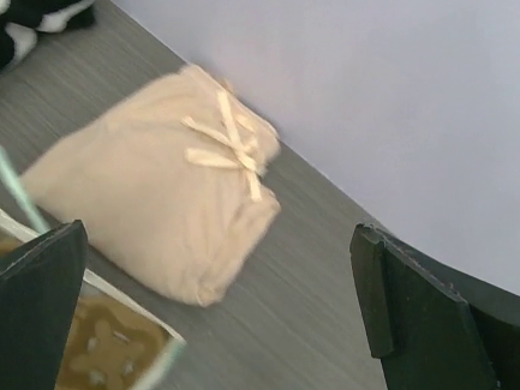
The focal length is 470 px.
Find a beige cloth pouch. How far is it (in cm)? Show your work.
Location: (159, 177)
Endpoints: (98, 120), (257, 242)
Span in the image = sqrt((257 - 98)^2 + (242 - 120)^2) = 200 px
Physical span: about 25.0 cm
Depth = focal length * physical span / span in the image = 470 * 25.0 / 200 = 58.8 cm
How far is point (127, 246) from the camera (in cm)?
52.6
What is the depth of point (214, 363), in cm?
51.3
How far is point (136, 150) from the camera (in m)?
0.564
